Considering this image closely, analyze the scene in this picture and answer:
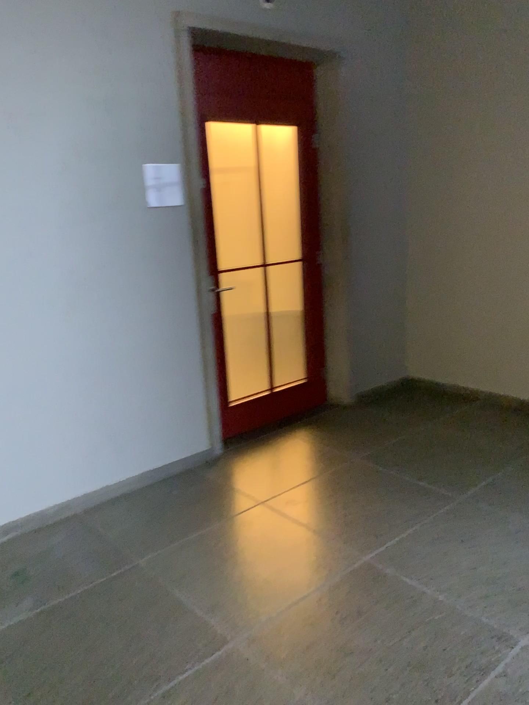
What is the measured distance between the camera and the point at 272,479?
10.6 feet

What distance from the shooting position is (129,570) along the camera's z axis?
2.45m

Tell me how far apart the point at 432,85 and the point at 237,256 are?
189 cm

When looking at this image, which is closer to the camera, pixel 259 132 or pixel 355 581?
pixel 355 581

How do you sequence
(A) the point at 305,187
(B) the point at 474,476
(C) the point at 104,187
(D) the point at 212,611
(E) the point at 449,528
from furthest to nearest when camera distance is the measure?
(A) the point at 305,187 > (B) the point at 474,476 > (C) the point at 104,187 > (E) the point at 449,528 > (D) the point at 212,611

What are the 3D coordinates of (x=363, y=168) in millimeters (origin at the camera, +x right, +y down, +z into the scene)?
(724, -1276, 4199)

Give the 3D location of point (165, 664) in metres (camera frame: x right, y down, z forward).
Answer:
(-0.32, 1.05, 1.92)

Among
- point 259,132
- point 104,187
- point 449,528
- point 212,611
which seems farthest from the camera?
point 259,132

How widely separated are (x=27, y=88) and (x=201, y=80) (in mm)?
1094

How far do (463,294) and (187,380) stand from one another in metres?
2.13

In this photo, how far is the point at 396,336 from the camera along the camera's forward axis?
464cm

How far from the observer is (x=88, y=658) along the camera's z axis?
1970 mm

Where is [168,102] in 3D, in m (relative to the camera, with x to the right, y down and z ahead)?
(-0.50, -1.28, 3.06)

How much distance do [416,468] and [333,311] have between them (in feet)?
4.47

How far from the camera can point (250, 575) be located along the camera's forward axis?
236cm

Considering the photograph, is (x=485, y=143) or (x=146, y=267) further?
(x=485, y=143)

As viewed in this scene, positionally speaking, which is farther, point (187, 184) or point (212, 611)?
point (187, 184)

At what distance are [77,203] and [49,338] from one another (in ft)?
2.18

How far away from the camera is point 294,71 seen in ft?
12.6

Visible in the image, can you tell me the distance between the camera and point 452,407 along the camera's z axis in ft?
13.6

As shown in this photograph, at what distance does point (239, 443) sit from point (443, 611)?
73.7 inches

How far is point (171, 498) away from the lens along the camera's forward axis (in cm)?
306

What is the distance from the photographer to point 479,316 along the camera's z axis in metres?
4.12
